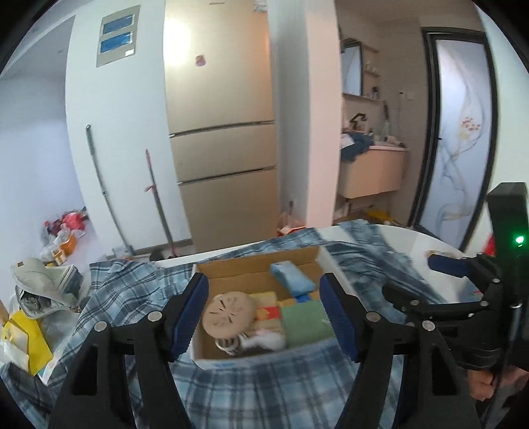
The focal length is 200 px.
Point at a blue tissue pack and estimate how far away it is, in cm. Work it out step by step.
Location: (291, 279)
Edge pixels: (284, 287), (302, 271)
Size in pixels = √((302 - 284)² + (287 - 271)²) = 24 px
Actual size ≈ 4.0 cm
Depth = focal length × actual size / size in pixels = 200 × 4.0 / 24 = 33.3 cm
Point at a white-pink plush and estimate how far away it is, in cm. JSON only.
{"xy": [268, 340], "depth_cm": 20.6}
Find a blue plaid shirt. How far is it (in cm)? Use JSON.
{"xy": [264, 389], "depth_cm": 18.9}
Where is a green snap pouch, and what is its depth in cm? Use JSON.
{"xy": [306, 320], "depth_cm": 25.4}
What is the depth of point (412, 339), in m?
0.054
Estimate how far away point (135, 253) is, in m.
1.540
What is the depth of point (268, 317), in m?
0.266
